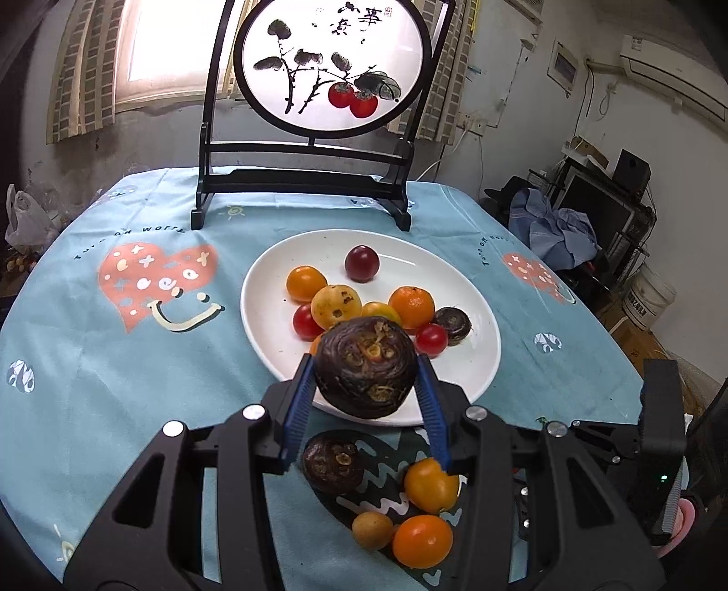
Towing the dark brown fruit at pixel <365, 362> and the yellow tomato at pixel <380, 306> away from the lens together, is the dark brown fruit at pixel <365, 362> the trailing one?
yes
Comparing closeness to the camera, which of these claims is a mistake: the dark brown fruit at pixel <365, 362> is nearer or the yellow tomato at pixel <380, 306> is nearer?
the yellow tomato is nearer
